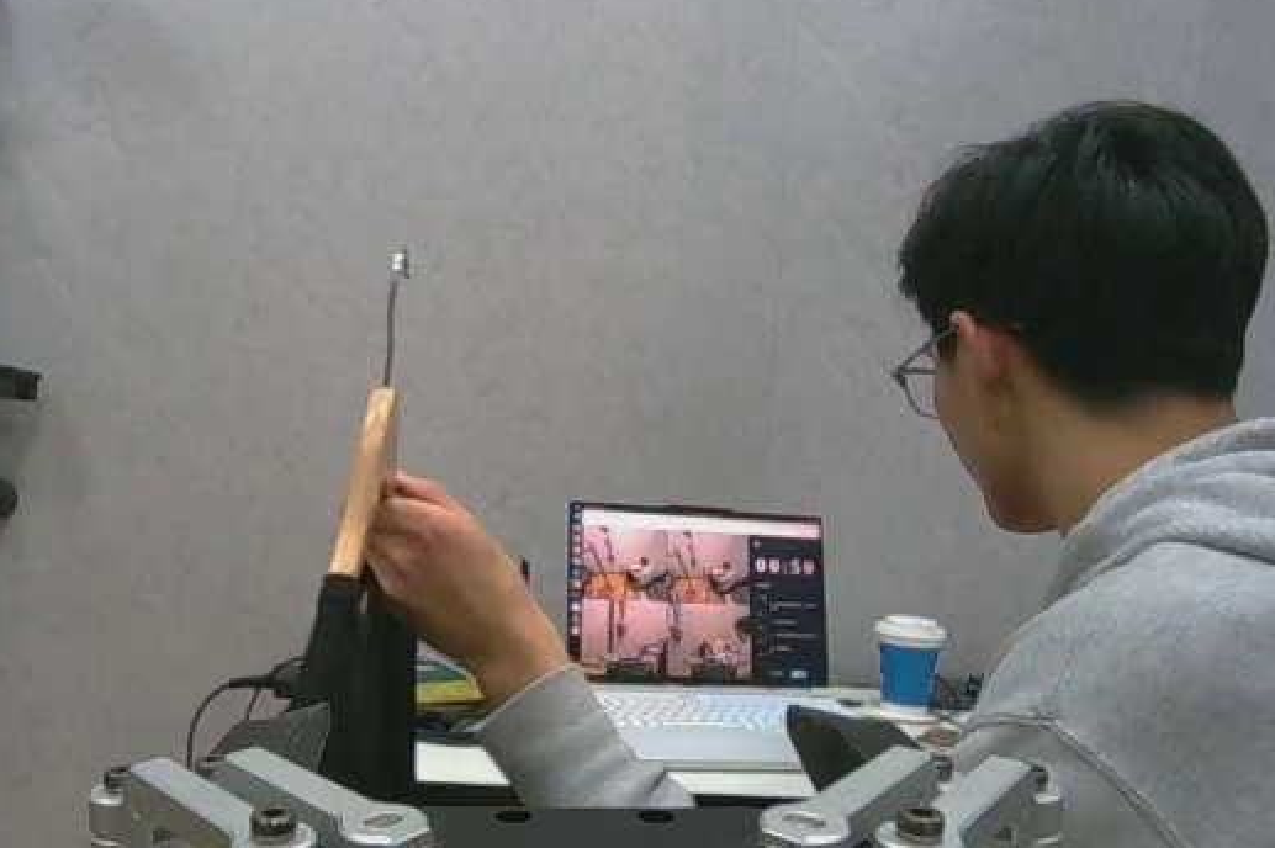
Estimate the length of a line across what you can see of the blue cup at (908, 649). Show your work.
Actual size ≈ 11.6 cm
Edge pixels: (900, 705), (913, 617)
Apparent size = √((913 − 900)² + (705 − 617)²) = 89 px
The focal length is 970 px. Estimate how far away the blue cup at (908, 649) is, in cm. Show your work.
Depth = focal length × actual size / apparent size = 970 × 11.6 / 89 = 126.4 cm
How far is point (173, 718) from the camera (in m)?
1.402
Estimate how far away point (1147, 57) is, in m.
1.435
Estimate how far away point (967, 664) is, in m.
1.466
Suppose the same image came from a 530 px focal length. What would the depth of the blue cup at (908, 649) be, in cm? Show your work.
Depth = focal length × actual size / apparent size = 530 × 11.6 / 89 = 69.1 cm
